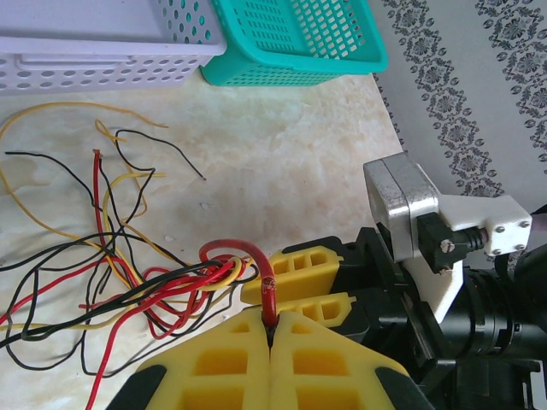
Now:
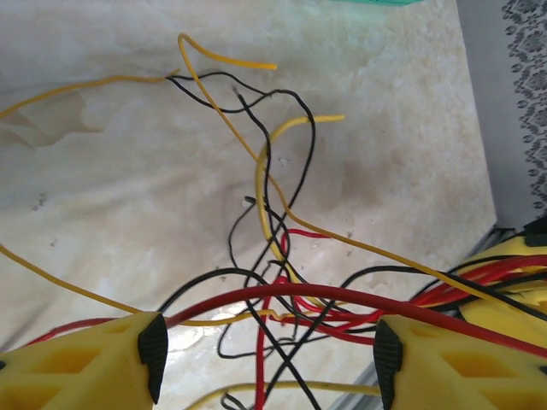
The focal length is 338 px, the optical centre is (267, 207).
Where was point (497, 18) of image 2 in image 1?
[413, 88]
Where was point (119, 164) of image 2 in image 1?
[60, 207]
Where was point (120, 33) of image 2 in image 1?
[67, 119]
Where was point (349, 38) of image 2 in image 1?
[267, 112]
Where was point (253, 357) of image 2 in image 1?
hidden
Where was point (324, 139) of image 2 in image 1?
[244, 188]
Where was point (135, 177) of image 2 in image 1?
[72, 217]
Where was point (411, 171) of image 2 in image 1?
[338, 213]
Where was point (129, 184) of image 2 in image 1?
[67, 222]
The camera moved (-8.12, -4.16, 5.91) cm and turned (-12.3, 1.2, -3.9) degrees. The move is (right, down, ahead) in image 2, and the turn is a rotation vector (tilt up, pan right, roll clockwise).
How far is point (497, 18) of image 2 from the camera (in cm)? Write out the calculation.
Same point in image 1: (413, 88)
Lens distortion: small
Corrected for the turn = (413, 88) rotated by (12.3, -1.2, 3.9) degrees = (430, 12)
Parallax in x = 430 − 497 = -67 px
Pixels from centre = 430 − 267 = 163 px
Depth = (focal length × move right − pixels from centre × move ahead) ÷ parallax = (338 × (-8.12) − 163 × 5.91) ÷ (-67) = (-2744.56 − 963.33) ÷ (-67) = -3707.89 ÷ (-67) = 55.3 cm
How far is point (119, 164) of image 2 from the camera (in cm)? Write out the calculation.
Same point in image 1: (60, 207)
Lens distortion: small
Corrected for the turn = (60, 207) rotated by (12.3, -1.2, 3.9) degrees = (47, 118)
Parallax in x = 47 − 119 = -72 px
Pixels from centre = 47 − 267 = -220 px
Depth = (focal length × move right − pixels from centre × move ahead) ÷ parallax = (338 × (-8.12) − (-220) × 5.91) ÷ (-72) = (-2744.56 − (-1300.2)) ÷ (-72) = -1444.36 ÷ (-72) = 20.1 cm
